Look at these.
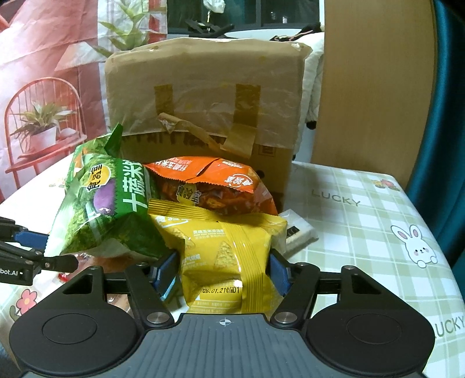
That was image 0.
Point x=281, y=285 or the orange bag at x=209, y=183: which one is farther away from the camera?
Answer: the orange bag at x=209, y=183
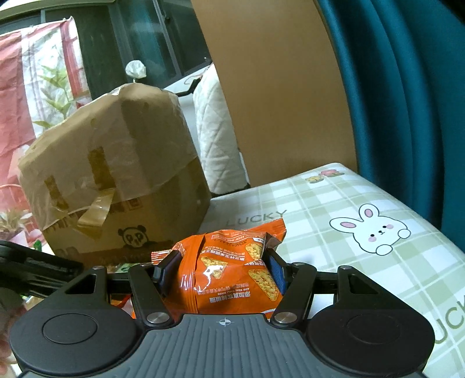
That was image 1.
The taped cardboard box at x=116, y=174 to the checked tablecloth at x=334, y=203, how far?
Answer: 28 centimetres
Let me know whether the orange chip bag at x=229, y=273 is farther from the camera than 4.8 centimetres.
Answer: yes
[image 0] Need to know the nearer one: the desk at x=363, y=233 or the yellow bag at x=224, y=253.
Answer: the yellow bag
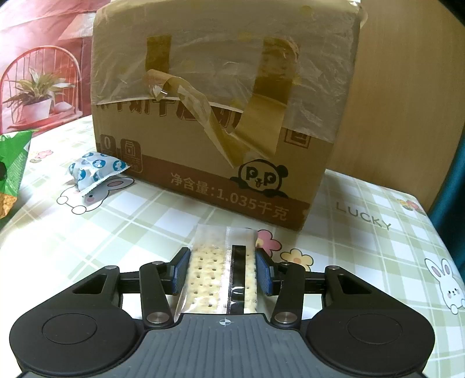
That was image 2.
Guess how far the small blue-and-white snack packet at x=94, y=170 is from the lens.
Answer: 22 centimetres
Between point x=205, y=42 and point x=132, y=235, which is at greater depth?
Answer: point x=132, y=235
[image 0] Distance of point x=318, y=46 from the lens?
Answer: 53 centimetres
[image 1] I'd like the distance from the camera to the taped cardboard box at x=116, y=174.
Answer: 22 centimetres
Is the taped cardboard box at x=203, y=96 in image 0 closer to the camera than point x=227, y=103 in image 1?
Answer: yes
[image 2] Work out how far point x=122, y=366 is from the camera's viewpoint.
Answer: 4 centimetres
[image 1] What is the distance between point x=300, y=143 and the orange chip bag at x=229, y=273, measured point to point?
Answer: 45 centimetres
